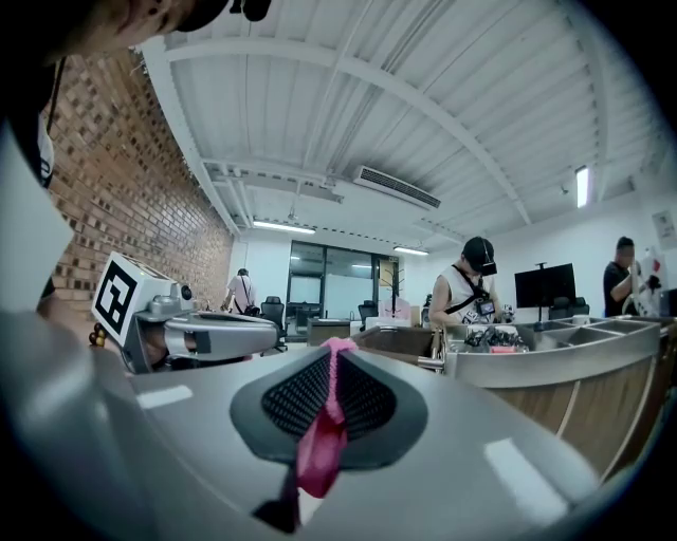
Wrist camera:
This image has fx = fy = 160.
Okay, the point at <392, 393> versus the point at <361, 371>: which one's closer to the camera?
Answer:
point at <392, 393>
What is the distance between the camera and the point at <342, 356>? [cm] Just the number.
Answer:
10.0
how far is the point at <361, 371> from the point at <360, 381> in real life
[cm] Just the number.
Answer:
0.8
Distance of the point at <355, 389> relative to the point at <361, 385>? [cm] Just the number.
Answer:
0.8
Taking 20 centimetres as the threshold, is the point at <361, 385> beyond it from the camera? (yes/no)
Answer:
no
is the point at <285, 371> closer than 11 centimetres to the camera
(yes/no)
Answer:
yes
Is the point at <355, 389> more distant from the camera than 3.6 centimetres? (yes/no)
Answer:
yes
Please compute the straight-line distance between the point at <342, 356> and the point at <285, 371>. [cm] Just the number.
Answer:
4.3
